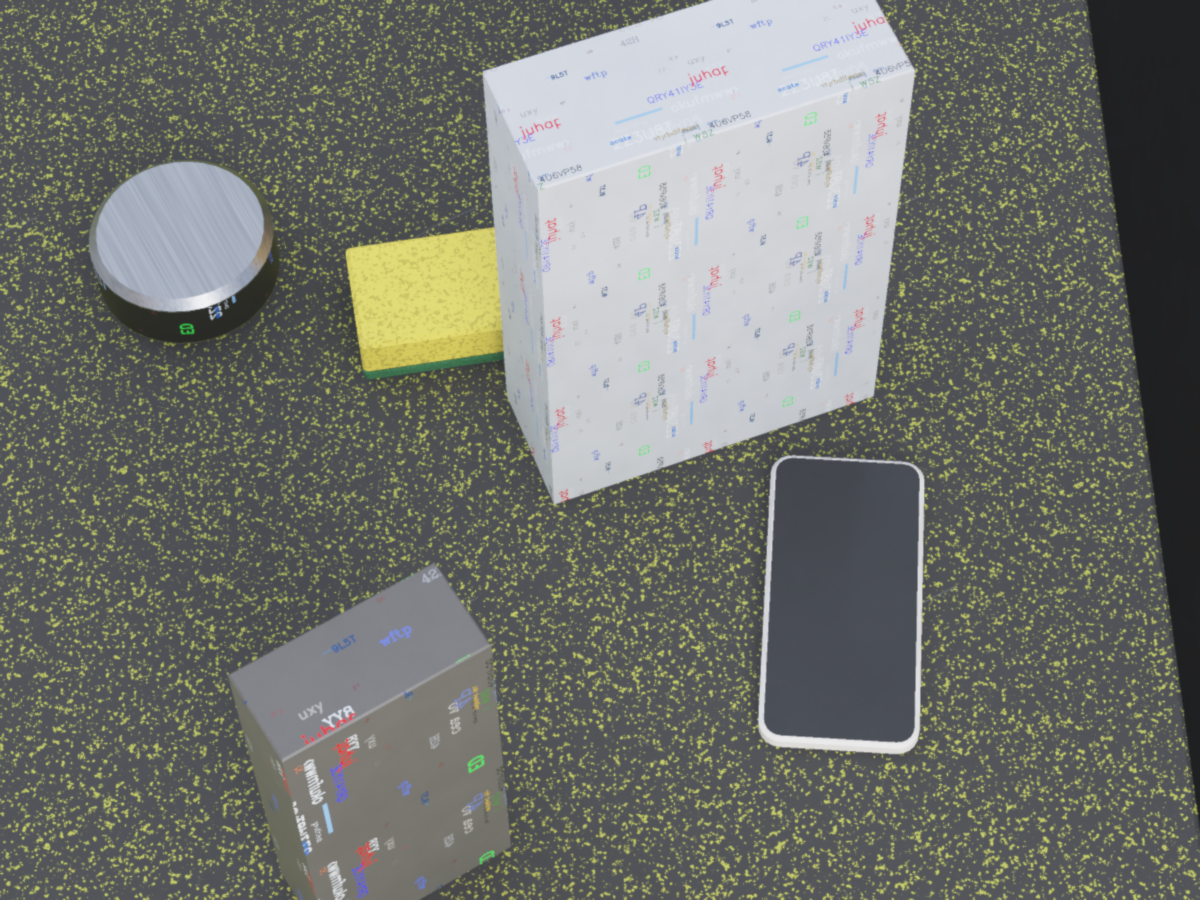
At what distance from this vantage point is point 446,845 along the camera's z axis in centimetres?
118.5

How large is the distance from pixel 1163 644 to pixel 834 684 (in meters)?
0.146

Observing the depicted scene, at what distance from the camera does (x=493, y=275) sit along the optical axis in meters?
1.339

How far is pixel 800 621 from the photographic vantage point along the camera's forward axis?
4.163 feet

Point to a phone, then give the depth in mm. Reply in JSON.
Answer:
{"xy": [843, 605], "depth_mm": 1273}

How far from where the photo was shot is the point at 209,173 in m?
1.363

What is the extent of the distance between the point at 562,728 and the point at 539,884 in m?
0.072

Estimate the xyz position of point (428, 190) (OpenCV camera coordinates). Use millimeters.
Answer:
(-82, -124, 1399)

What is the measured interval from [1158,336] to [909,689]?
3.429ft

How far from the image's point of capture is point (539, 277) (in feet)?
3.808

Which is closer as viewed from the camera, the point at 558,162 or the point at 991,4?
the point at 558,162

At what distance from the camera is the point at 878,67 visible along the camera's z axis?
1.132m

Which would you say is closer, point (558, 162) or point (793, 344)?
point (558, 162)

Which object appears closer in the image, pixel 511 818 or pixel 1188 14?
pixel 511 818

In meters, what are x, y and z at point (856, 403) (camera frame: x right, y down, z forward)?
(0.117, -0.021, 1.335)

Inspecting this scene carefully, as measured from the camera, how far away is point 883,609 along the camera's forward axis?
127.1cm

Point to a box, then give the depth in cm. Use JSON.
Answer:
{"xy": [694, 229], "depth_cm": 116.7}

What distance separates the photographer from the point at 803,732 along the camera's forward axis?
1242mm

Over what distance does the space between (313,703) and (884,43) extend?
0.338 meters
